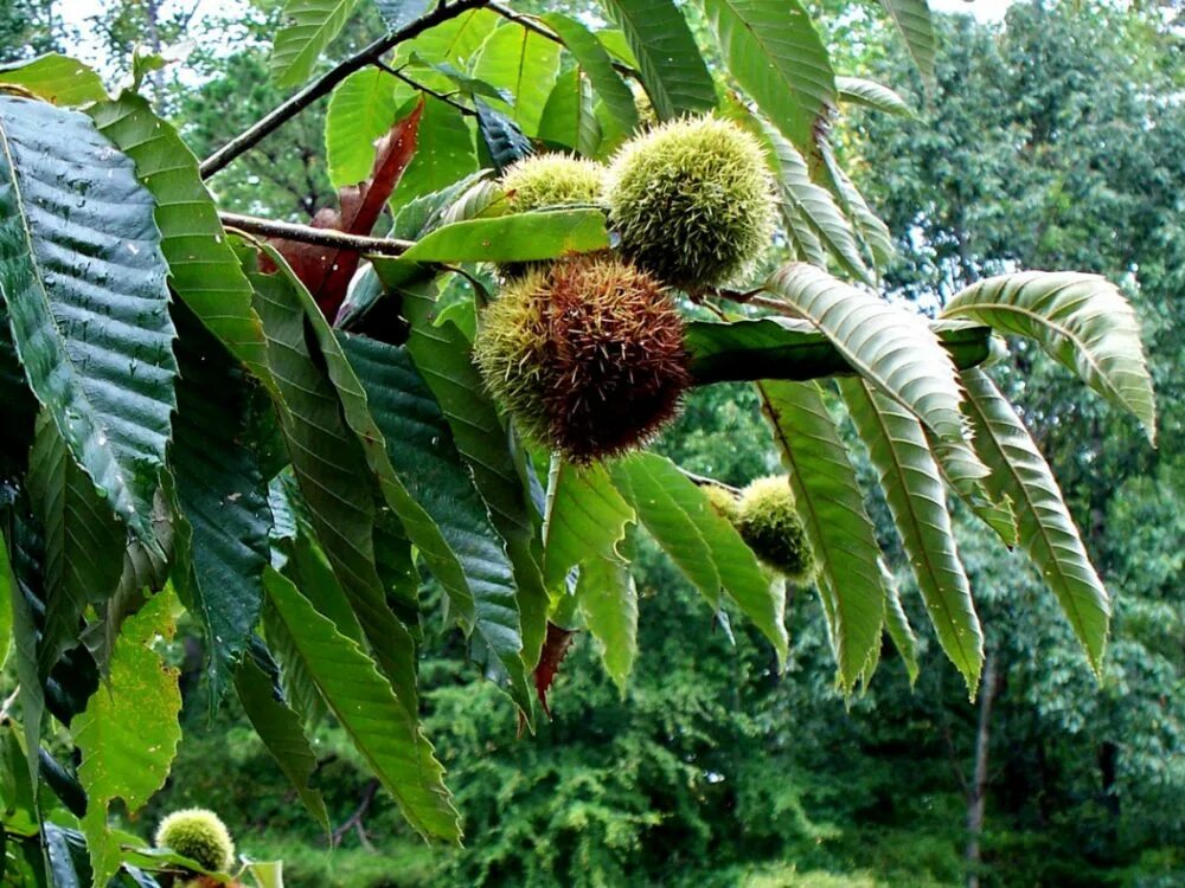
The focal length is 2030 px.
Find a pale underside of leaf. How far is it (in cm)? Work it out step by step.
Position in the image: (1038, 513)
Edges: (969, 371), (1100, 669)
Apparent size = √((1100 − 969)² + (669 − 371)²) = 326 px
Actual size ≈ 10.6 cm
Depth = focal length × actual size / apparent size = 2030 × 10.6 / 326 = 66.0 cm
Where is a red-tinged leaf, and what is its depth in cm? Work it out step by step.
Position in the image: (350, 218)
Edges: (307, 287), (423, 104)
Apparent size = √((423 − 307)² + (287 − 104)²) = 217 px
Actual size ≈ 6.9 cm
Depth = focal length × actual size / apparent size = 2030 × 6.9 / 217 = 64.5 cm
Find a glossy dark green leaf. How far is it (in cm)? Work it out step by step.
Position in the image: (327, 476)
Edges: (274, 252), (412, 710)
Apparent size = √((412 − 274)² + (710 − 252)²) = 478 px
Actual size ≈ 13.2 cm
Depth = focal length × actual size / apparent size = 2030 × 13.2 / 478 = 56.1 cm
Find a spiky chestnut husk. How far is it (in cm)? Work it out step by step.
Position in the image: (585, 356)
Edges: (484, 311), (680, 397)
Apparent size = √((680 − 484)² + (397 − 311)²) = 214 px
Actual size ≈ 6.3 cm
Depth = focal length × actual size / apparent size = 2030 × 6.3 / 214 = 59.8 cm
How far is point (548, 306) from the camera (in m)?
0.60
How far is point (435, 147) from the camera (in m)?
0.82
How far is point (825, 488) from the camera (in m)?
0.68
